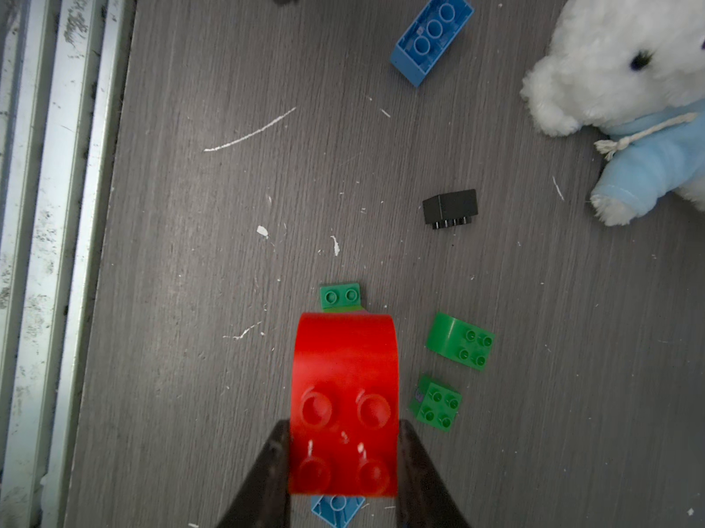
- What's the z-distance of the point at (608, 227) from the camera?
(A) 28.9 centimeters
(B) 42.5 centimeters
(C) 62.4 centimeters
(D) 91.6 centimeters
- A
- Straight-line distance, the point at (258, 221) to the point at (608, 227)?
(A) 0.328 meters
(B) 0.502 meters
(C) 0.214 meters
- A
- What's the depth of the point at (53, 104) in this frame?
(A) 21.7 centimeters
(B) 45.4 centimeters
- A
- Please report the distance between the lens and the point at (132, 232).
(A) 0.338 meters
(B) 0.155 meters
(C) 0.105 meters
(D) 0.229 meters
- D
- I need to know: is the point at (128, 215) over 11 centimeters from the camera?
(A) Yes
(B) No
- A
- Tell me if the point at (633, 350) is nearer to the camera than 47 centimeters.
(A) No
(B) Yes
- B
